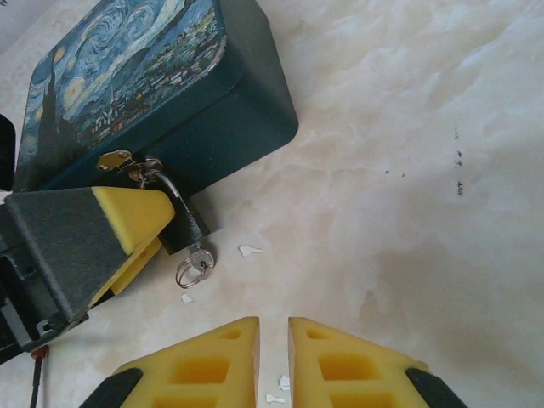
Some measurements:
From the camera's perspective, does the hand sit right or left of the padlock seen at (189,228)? right
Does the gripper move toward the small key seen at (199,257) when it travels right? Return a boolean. False
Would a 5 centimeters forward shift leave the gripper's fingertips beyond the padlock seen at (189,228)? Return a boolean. False
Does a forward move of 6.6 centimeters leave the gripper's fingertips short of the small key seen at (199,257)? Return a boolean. True
